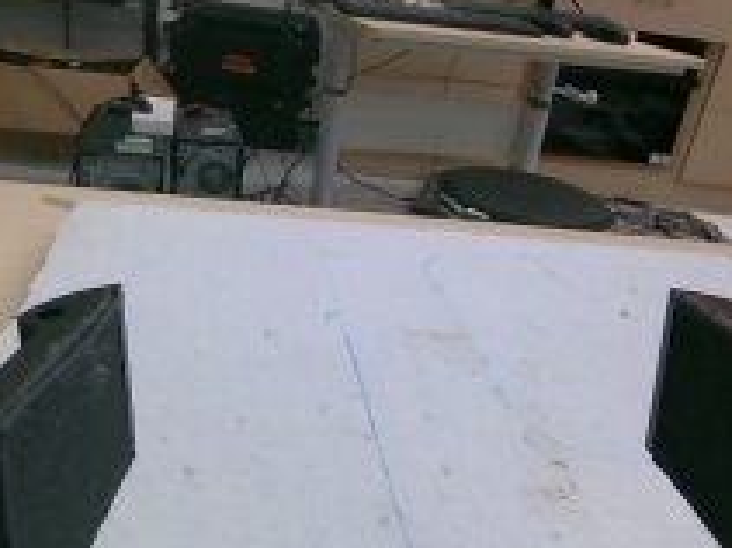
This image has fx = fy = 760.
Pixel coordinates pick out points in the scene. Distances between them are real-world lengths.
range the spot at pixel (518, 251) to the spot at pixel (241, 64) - 230.1 centimeters.
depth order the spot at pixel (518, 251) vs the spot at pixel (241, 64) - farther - The spot at pixel (241, 64).
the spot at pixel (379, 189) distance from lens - 240.4 centimeters.
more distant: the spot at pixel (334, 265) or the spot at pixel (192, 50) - The spot at pixel (192, 50).
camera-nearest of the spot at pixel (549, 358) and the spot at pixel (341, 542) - The spot at pixel (341, 542).
